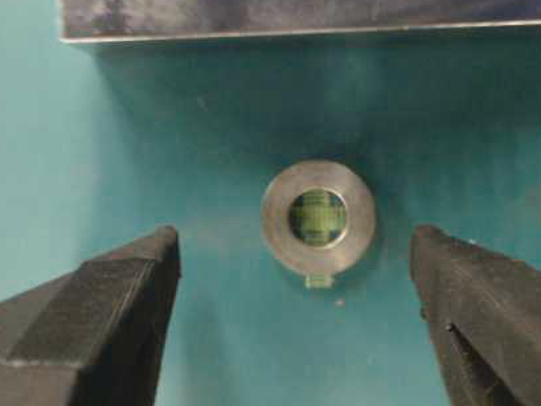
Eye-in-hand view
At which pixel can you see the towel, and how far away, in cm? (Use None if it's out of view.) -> None
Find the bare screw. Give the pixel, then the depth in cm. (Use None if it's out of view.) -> None
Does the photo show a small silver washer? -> Yes
